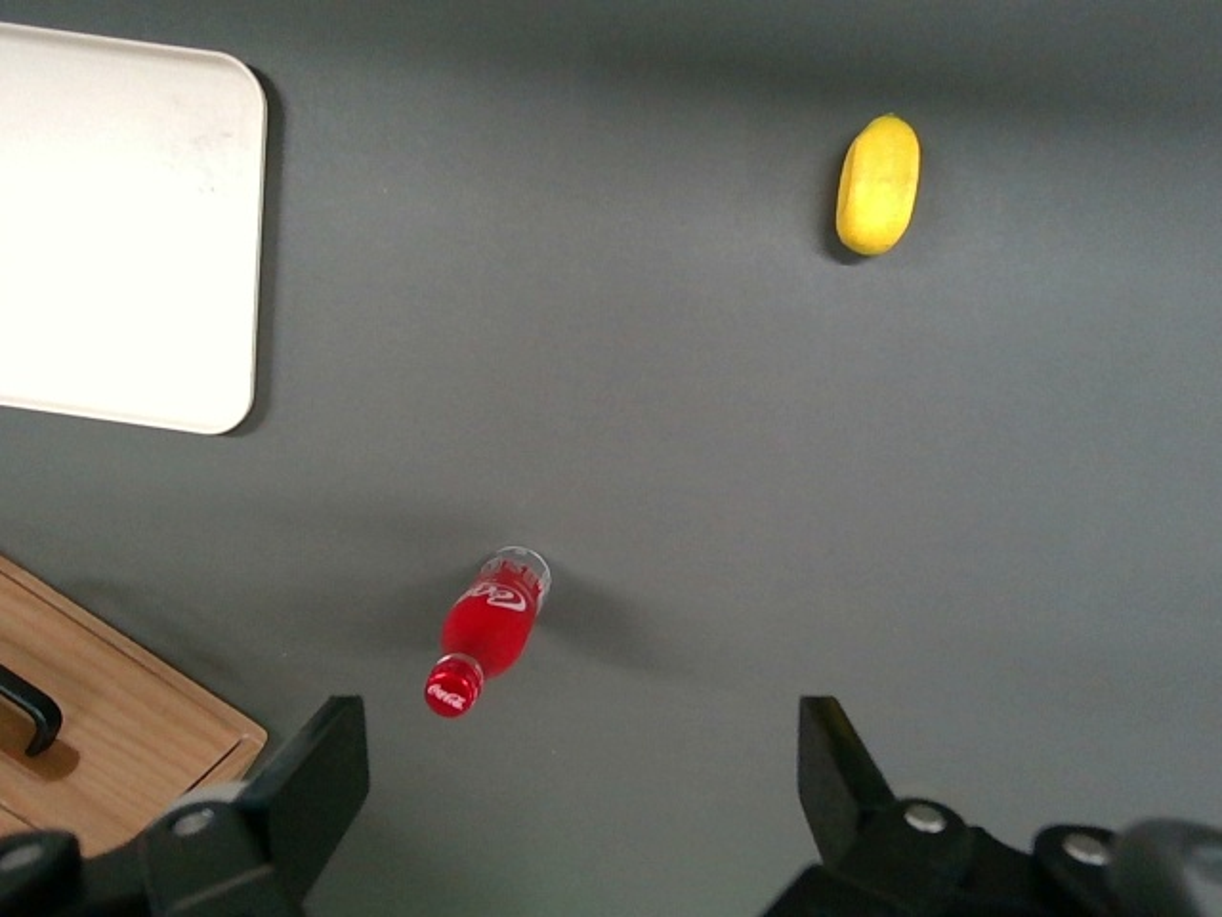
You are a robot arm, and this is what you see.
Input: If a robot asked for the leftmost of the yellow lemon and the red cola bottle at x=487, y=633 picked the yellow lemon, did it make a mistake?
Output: yes
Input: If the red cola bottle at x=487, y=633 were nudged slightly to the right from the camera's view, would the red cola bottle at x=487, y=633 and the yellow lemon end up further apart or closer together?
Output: closer together
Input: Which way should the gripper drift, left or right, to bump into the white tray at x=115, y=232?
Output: left
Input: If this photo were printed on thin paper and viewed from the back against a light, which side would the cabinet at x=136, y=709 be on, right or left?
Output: right
